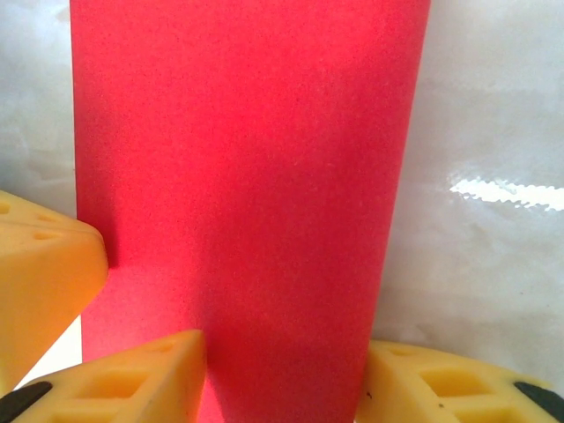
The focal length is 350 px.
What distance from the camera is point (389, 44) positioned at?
0.201 feet

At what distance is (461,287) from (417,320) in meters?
0.012

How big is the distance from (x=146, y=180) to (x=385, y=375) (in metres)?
0.070

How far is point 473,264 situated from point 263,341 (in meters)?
0.050

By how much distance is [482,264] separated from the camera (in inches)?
2.90

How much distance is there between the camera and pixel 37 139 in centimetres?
9.5

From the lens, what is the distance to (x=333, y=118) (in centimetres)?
6.7

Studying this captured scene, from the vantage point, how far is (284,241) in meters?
0.075

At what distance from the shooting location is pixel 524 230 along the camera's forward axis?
0.231ft

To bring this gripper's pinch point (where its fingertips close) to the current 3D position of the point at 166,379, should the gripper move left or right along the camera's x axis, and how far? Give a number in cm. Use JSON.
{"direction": "left", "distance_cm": 2.3}

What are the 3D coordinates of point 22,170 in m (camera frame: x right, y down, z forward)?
(-0.074, -0.013, 0.098)

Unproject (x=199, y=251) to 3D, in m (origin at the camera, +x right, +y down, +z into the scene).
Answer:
(-0.020, 0.009, 0.084)

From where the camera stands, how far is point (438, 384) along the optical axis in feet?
0.233

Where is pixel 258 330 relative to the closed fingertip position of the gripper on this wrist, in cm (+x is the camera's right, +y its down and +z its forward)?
(-0.6, -0.8, -1.2)

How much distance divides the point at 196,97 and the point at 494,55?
0.060 metres

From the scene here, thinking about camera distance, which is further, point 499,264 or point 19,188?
point 19,188

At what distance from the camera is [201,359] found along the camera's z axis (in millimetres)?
91

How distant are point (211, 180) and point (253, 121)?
1.7 centimetres

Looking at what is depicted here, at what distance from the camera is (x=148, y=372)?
0.068m

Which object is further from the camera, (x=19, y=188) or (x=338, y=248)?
(x=19, y=188)

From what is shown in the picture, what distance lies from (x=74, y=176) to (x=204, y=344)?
0.057 metres

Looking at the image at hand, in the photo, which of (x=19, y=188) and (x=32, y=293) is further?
(x=19, y=188)

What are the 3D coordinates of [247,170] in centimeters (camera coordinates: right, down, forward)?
(-0.8, -1.0, 7.5)

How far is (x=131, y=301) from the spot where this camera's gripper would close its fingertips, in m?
0.043
